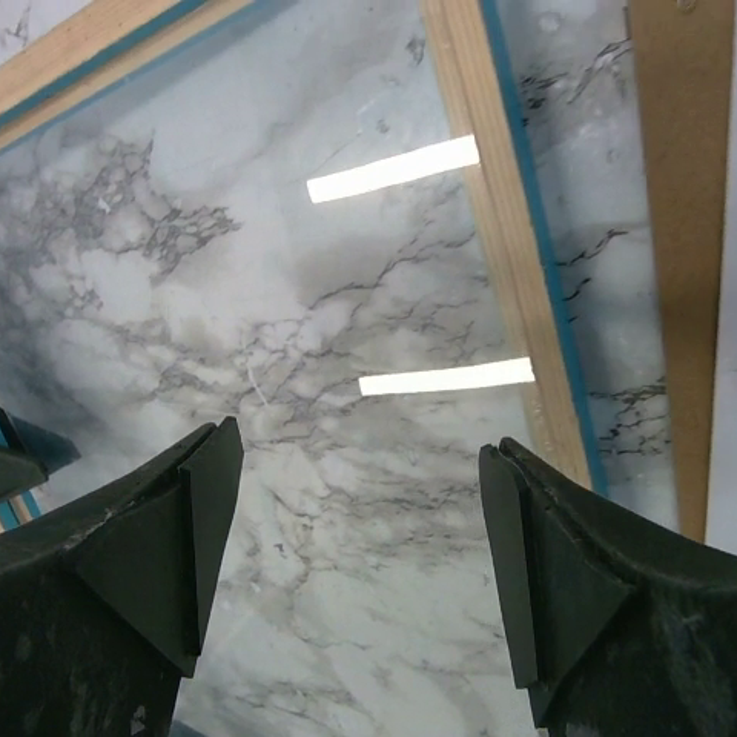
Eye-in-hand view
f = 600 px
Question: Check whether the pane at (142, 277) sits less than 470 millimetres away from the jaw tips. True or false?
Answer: True.

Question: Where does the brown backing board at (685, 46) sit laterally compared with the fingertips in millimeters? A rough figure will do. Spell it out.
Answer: Right by eighty millimetres.

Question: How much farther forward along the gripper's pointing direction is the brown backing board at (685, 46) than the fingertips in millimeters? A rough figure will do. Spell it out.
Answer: Seventy-two millimetres.

